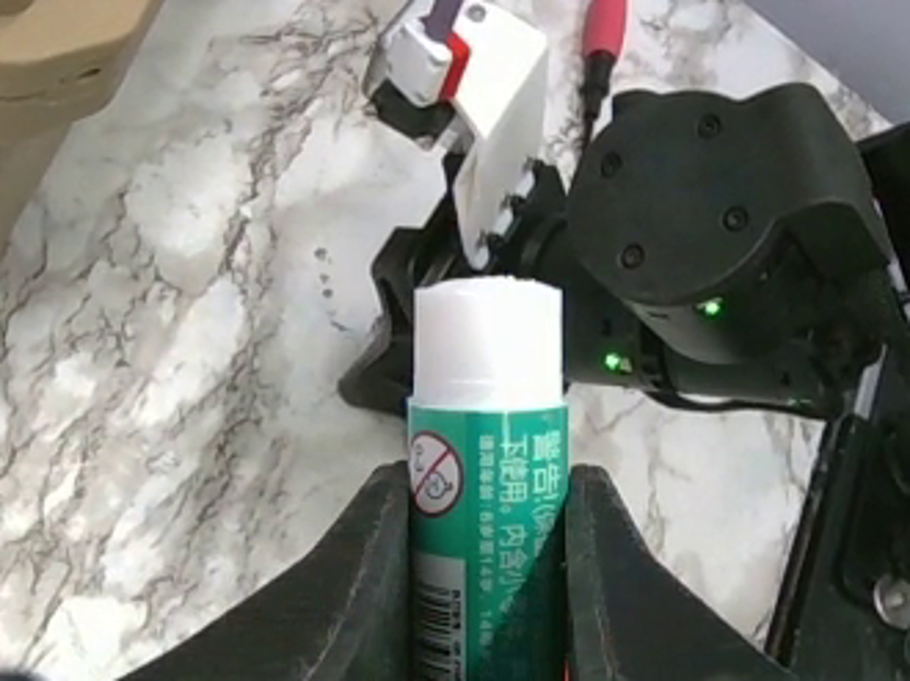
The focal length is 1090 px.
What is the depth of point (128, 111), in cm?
46.8
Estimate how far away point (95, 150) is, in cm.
45.2
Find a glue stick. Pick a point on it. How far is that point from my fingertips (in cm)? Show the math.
Where the fingertips would meet: pixel (495, 492), depth ≈ 14.9 cm
Glue stick: pixel (489, 453), depth ≈ 12.2 cm
Ahead = object depth − fingertip depth = 12.2 − 14.9 = -2.7 cm
Right of the fingertips ≈ 0.1 cm
Down from the fingertips ≈ -0.8 cm
Straight-line distance = √(ahead² + right² + down²) = √((-2.7)² + 0.1² + (-0.8)²) = 2.8 cm
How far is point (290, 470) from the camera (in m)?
0.437
